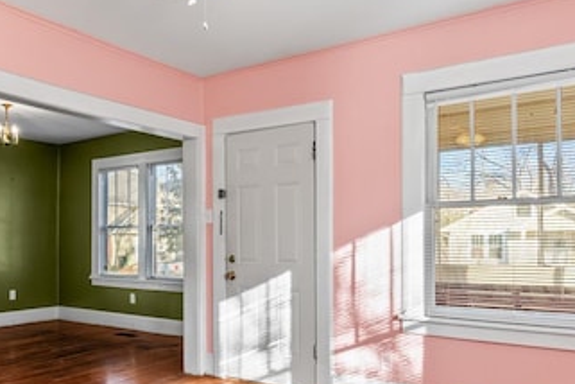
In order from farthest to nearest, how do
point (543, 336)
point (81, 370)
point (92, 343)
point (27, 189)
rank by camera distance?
point (27, 189) → point (92, 343) → point (81, 370) → point (543, 336)

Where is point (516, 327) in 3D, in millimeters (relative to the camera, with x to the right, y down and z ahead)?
(1412, 866, 3531)

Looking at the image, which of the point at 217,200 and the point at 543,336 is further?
the point at 217,200

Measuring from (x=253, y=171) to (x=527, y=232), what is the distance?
2.09 meters

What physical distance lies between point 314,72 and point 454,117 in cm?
112

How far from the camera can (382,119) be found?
13.4ft

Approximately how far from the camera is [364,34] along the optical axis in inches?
162

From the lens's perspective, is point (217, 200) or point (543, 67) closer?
point (543, 67)

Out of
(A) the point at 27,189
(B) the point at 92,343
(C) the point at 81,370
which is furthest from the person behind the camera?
(A) the point at 27,189

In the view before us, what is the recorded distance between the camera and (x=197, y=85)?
16.0 ft

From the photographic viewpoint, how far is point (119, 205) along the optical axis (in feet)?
23.0

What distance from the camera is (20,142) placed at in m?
6.99

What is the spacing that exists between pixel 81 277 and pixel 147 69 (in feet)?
13.2

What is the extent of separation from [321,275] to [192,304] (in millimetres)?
1271

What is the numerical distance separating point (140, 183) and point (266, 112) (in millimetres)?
2869

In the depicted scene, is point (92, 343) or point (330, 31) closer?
point (330, 31)

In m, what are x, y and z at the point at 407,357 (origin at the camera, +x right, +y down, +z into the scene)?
(0.83, 1.18, 3.84)

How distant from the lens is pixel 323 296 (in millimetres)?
4147

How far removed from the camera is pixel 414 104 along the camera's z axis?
156 inches

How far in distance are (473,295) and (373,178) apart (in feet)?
3.46

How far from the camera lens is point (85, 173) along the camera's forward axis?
724 centimetres

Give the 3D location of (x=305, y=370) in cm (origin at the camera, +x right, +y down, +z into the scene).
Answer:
(13, 143, 419)

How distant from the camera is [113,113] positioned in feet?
12.8
